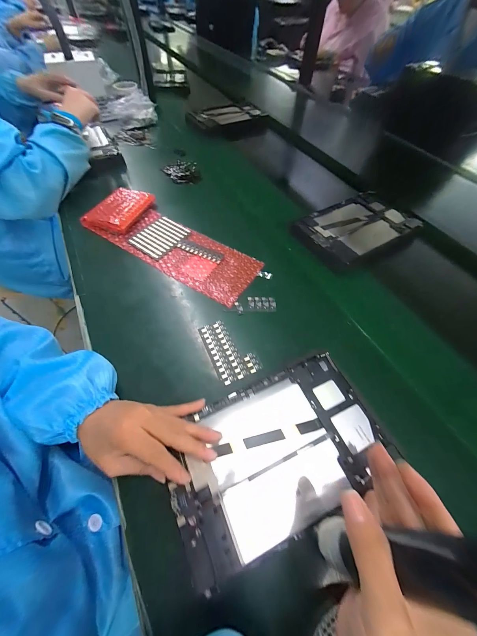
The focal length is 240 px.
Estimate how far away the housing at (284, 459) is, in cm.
26.9
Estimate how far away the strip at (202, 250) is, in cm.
46.2
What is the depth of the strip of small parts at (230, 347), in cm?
35.6
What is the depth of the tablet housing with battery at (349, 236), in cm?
50.4
